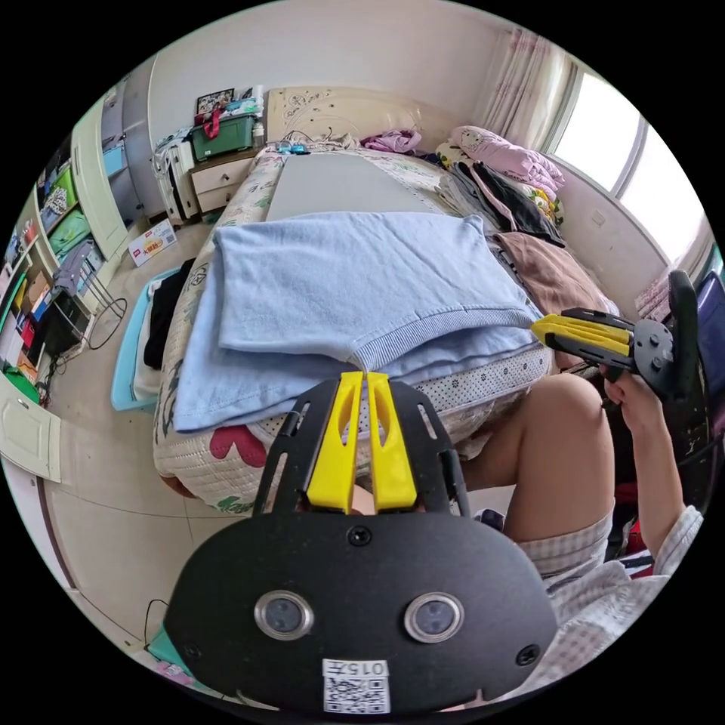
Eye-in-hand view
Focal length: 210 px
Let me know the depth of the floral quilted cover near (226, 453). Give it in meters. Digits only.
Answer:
0.196
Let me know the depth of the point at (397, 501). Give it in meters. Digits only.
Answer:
0.059
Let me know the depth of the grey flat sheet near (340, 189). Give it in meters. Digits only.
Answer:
0.555
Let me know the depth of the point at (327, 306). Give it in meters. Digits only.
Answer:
0.254
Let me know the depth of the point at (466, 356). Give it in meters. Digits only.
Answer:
0.265
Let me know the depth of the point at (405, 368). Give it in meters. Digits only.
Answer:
0.241
